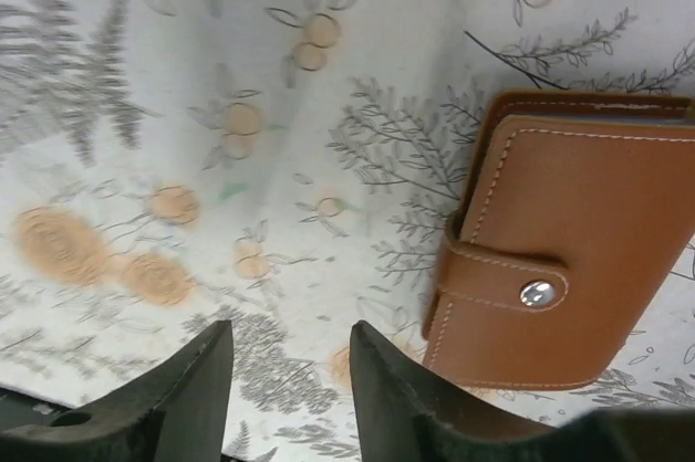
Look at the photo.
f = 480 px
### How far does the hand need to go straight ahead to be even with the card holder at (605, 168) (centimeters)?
~2 cm

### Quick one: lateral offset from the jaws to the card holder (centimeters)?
8 cm to the right

